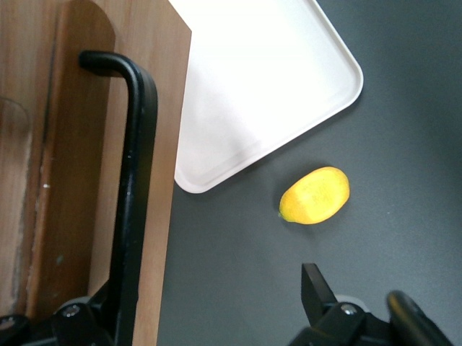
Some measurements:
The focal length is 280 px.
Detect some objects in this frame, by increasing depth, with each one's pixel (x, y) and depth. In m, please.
brown wooden cabinet: [41, 267], 0.105 m
yellow lemon: [317, 196], 0.304 m
white plastic tray: [261, 74], 0.357 m

